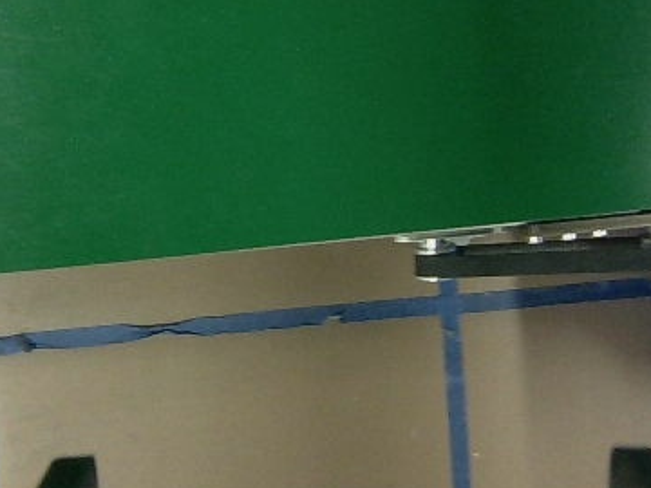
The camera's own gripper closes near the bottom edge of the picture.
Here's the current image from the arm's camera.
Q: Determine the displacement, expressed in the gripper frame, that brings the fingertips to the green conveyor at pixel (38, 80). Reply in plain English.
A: Your fingertips get to the green conveyor if you move the hand 11.1cm left, 7.2cm up and 18.5cm forward.
